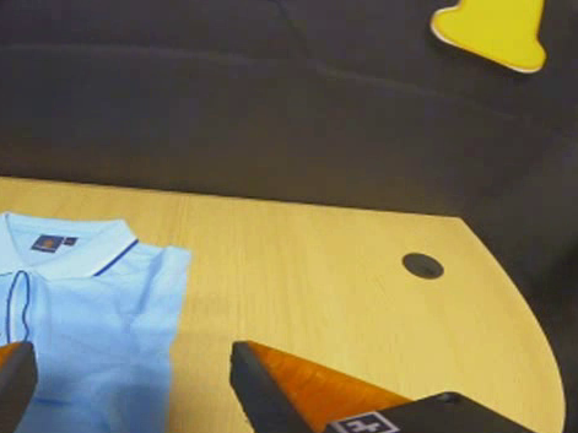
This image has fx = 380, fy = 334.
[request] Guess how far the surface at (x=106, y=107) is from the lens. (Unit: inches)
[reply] approx. 14.2 in
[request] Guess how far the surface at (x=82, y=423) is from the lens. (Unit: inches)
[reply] approx. 7.5 in
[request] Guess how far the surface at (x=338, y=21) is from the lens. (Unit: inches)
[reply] approx. 12.6 in
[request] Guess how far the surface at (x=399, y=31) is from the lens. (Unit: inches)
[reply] approx. 13.1 in
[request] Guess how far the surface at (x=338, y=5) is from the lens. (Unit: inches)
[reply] approx. 12.1 in
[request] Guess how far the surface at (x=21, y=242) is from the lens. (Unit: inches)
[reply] approx. 12.7 in
